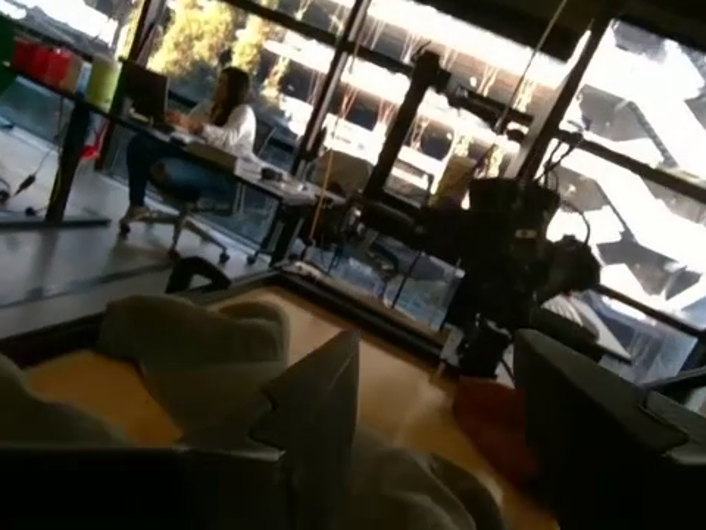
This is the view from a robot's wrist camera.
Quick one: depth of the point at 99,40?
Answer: 398.6 cm
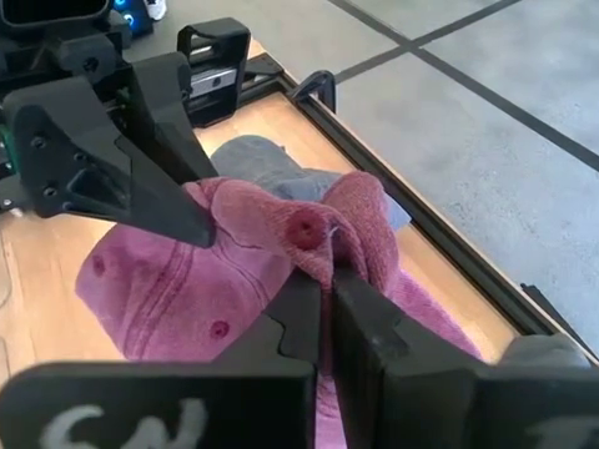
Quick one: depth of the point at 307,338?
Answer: 6.7 cm
